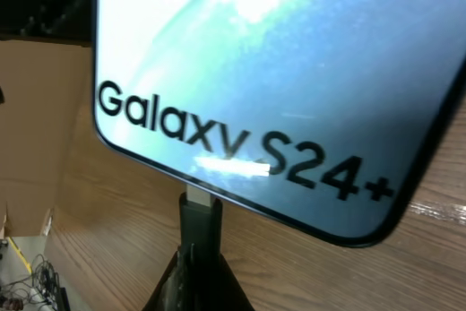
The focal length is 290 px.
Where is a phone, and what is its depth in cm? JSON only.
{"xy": [282, 99], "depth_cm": 5.6}
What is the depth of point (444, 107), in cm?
4.6
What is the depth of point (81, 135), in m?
0.76
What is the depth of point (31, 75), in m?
0.66
